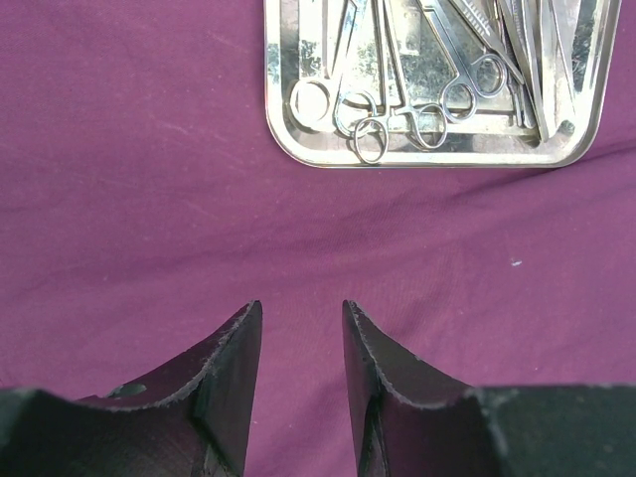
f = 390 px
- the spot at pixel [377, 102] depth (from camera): 24 cm.
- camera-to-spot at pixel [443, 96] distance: 25 cm.
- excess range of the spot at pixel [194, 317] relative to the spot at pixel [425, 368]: 16 cm.
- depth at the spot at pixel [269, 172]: 23 cm.
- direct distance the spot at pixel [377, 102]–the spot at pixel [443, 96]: 5 cm.
